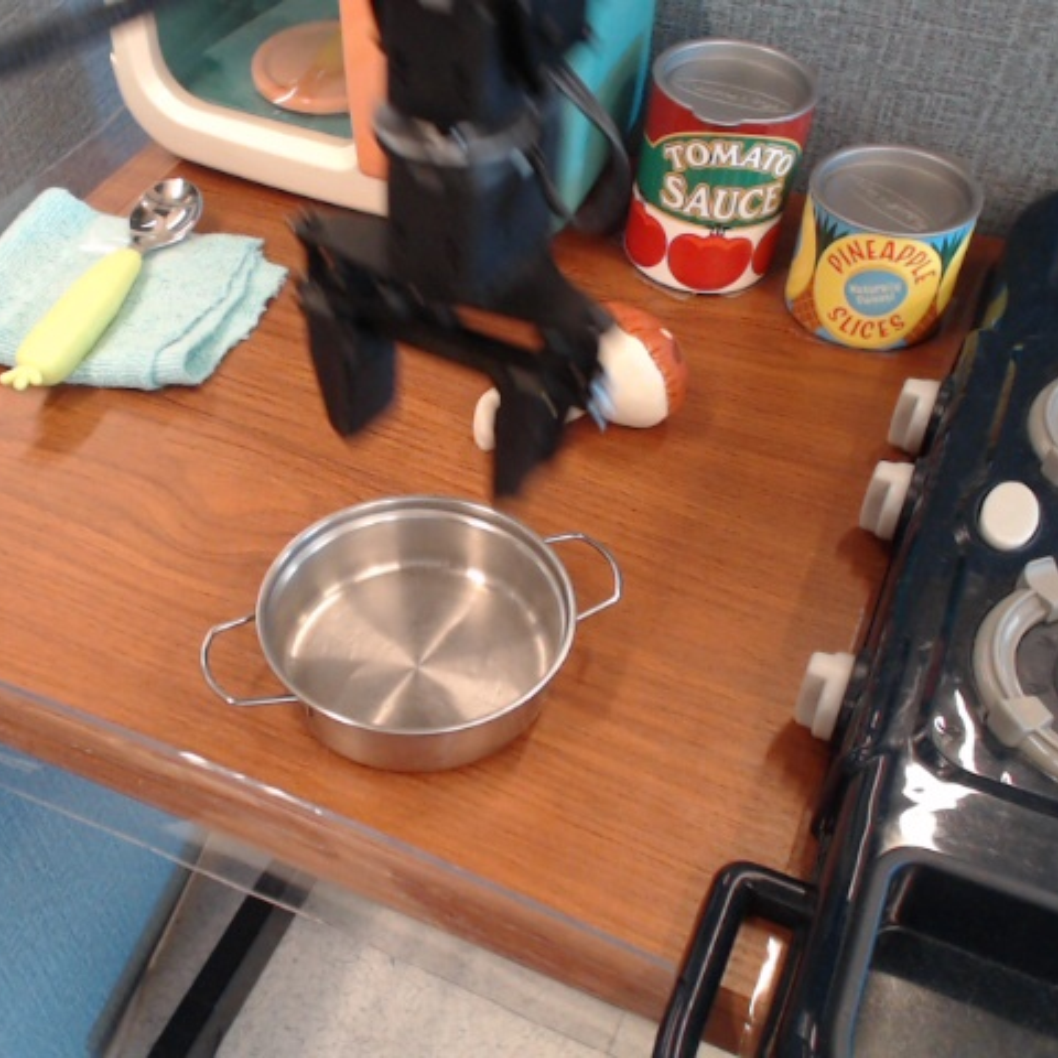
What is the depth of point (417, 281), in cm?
36.1
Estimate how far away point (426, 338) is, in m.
0.381
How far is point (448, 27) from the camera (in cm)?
31.1
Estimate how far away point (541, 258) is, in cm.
37.2
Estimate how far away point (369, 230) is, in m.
0.380
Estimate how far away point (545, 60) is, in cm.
32.3
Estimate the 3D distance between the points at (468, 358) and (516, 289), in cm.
2.6
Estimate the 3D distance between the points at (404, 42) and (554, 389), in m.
0.097
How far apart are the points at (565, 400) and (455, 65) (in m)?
0.094
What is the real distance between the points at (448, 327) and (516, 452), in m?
0.041
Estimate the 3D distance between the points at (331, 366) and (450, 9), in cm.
11.8
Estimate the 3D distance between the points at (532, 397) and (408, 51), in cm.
9.3
